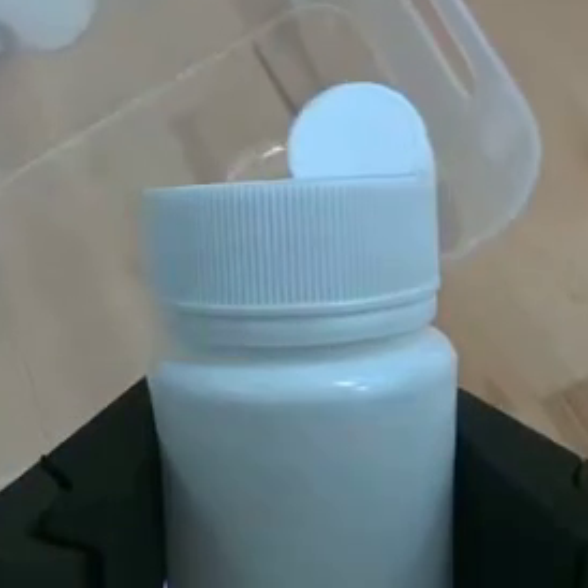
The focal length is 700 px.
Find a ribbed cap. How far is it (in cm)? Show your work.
Location: (271, 250)
Edge pixels: (288, 180), (295, 315)
Apparent size = sqrt((295 - 288)^2 + (315 - 180)^2) = 135 px
Real size: about 1.3 cm
Distance = focal length * real size / apparent size = 700 * 1.3 / 135 = 6.7 cm
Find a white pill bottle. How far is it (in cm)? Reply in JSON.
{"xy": [303, 374], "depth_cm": 7.0}
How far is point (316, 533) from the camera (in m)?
0.073
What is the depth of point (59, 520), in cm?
6.2
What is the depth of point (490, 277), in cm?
23.6
